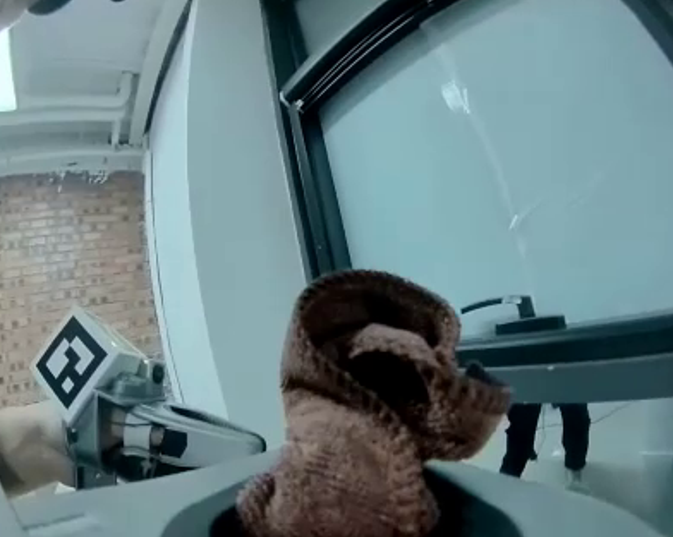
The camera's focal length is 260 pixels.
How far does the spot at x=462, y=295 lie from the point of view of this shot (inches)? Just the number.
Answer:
18.3
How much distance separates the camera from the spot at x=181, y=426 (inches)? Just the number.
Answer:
5.9
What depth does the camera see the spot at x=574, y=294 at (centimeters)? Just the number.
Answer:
32.3
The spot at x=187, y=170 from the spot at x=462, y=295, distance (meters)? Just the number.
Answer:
0.654
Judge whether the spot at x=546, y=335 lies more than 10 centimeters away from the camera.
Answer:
Yep.
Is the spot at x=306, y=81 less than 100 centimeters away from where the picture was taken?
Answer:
Yep.
